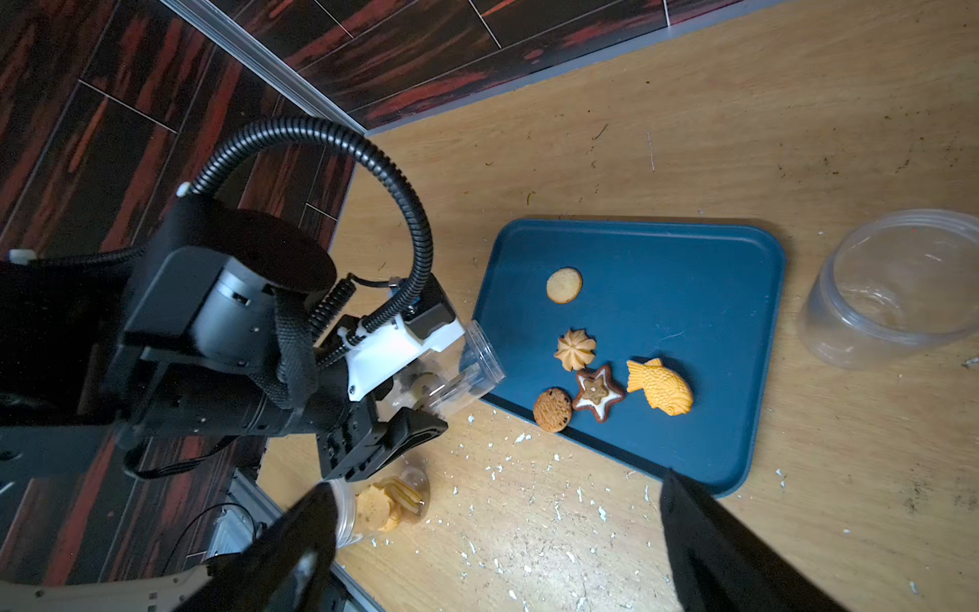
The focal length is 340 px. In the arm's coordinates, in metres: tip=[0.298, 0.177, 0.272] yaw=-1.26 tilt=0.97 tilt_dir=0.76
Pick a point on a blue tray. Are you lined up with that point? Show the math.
Blue tray: at (689, 296)
Going straight down, the gripper lands at: (659, 466)
Error right in the picture: about 0.048 m
Error up in the picture: about 0.138 m
Picture right, in the arm's axes = (cos(yaw), sin(yaw)) = (cos(-1.26), sin(-1.26)) = (0.306, -0.952)
Picture up, in the arm's axes = (-sin(yaw), cos(yaw)) = (0.952, 0.306)
Move = error right * picture right + error up * picture up = 0.048 * (0.306, -0.952) + 0.138 * (0.952, 0.306) = (0.146, -0.003) m
Goal = tip + move = (0.298, 0.177) + (0.146, -0.003) = (0.444, 0.174) m
Length of the move = sqrt(0.146^2 + (-0.003)^2) = 0.146 m
Lined up (within 0.02 m)? 0.146 >= 0.02, so no
